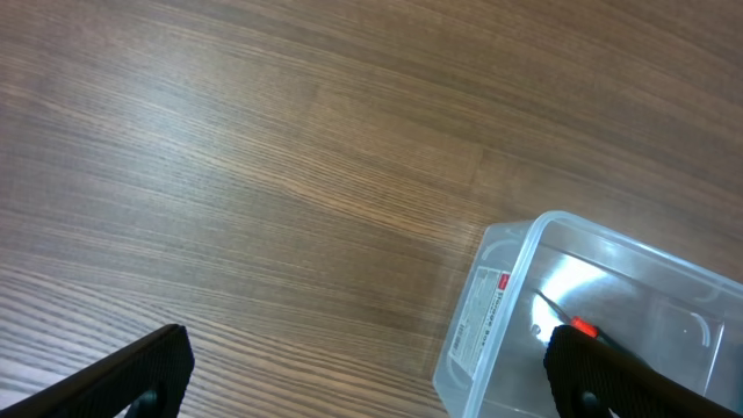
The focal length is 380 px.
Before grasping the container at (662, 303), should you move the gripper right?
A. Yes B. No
A
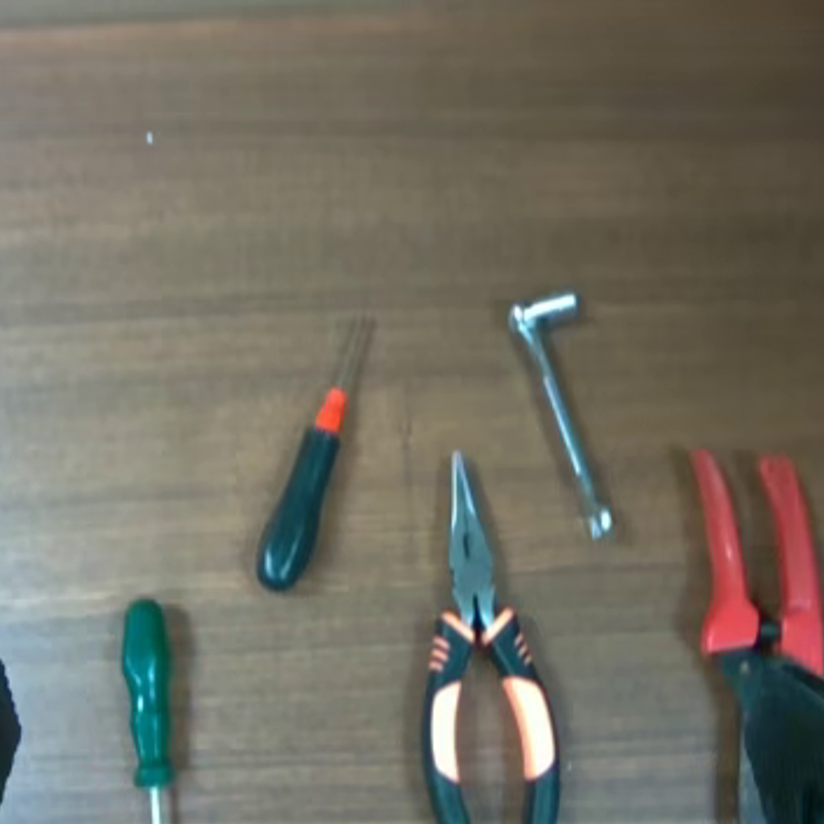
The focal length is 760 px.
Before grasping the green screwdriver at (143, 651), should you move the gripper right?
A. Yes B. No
B
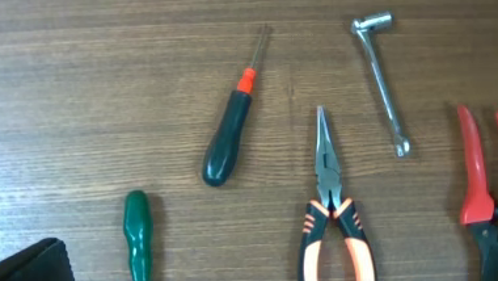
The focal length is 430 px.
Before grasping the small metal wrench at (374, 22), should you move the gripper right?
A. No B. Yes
B
